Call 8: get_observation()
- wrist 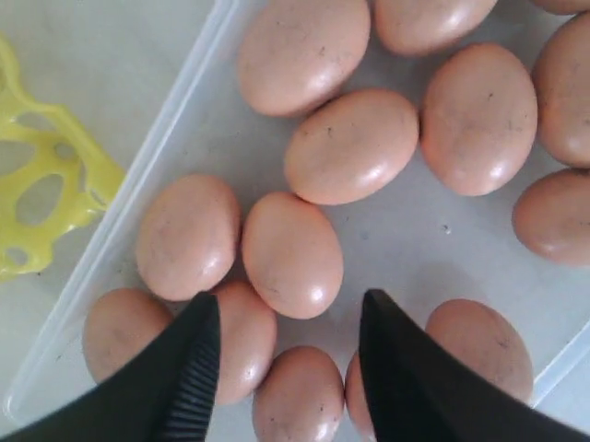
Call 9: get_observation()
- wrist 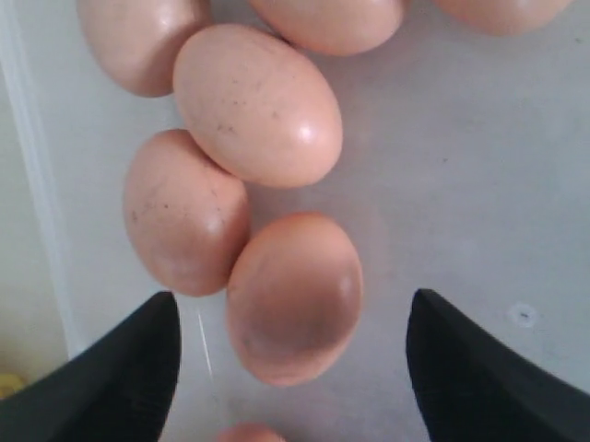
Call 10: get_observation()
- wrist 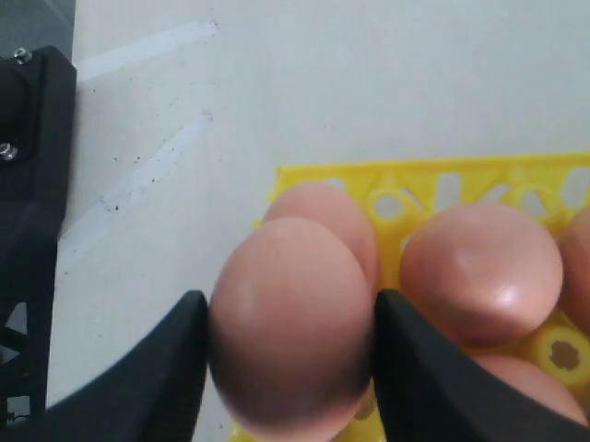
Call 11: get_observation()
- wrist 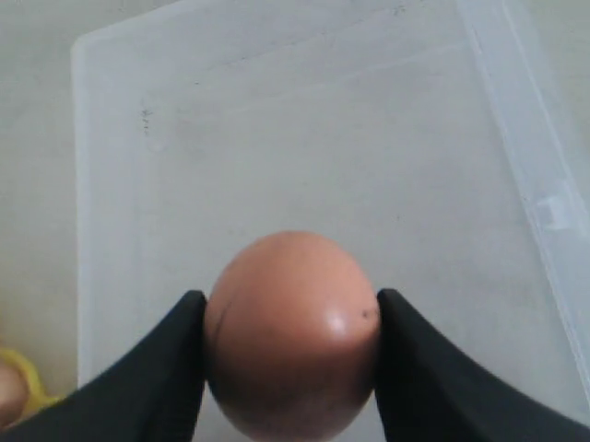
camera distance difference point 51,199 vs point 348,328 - 239 millimetres
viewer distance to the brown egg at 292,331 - 93 millimetres
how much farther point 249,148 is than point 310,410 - 208 millimetres
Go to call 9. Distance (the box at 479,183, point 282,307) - 75 millimetres
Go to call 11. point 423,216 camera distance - 262 millimetres
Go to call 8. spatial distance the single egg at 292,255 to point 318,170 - 34 millimetres
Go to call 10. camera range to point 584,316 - 129 millimetres
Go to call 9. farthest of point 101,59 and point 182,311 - Point 182,311
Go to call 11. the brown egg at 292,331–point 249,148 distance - 220 millimetres
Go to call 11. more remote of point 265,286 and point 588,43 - Point 588,43
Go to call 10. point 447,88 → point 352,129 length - 53 millimetres
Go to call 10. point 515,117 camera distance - 220 millimetres
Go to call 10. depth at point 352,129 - 238 millimetres
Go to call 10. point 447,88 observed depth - 237 millimetres
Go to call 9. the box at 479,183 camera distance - 147 millimetres
